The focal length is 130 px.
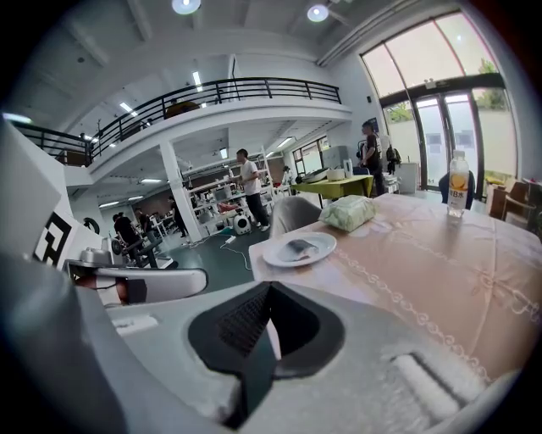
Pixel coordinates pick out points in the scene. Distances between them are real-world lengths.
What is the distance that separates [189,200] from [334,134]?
523.0 centimetres

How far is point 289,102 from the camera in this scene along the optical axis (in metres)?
2.501

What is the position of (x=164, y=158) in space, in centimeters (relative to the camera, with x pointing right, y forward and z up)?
(-215.8, 197.6, 116.0)

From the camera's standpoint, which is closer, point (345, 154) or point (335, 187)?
point (335, 187)

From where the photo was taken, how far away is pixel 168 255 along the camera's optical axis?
236.0cm

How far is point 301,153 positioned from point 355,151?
6.863ft

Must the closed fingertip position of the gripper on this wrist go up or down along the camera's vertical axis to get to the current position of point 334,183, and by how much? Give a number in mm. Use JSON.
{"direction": "up", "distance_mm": 403}

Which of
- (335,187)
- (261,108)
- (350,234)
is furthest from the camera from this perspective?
(261,108)

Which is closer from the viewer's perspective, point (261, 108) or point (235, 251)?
point (235, 251)

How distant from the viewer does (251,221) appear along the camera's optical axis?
2.929m

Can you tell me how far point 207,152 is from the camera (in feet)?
12.291

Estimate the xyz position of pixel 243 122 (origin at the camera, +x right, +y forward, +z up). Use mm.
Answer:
(-648, 2416, 2089)

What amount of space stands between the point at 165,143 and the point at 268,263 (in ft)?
10.260

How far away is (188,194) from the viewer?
2.426 metres

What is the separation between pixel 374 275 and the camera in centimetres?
17.1

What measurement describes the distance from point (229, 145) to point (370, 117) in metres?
4.488

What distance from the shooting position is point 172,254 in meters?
2.337

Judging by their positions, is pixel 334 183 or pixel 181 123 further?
pixel 181 123

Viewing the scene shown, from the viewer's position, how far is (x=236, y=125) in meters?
2.488

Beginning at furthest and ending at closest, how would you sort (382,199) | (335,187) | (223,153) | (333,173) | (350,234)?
(223,153) → (333,173) → (335,187) → (382,199) → (350,234)

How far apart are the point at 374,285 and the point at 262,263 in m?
0.230

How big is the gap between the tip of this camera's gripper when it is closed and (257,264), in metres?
0.193

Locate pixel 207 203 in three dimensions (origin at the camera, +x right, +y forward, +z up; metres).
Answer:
(-1.443, 2.619, 0.307)

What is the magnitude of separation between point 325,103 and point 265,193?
10.499 ft

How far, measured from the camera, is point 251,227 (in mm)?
2678

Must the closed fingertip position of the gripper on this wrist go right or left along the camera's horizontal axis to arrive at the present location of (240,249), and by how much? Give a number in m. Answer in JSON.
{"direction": "left", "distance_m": 0.484}

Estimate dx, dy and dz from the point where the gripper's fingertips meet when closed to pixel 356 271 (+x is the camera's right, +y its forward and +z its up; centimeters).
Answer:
(15.5, 8.8, -4.5)
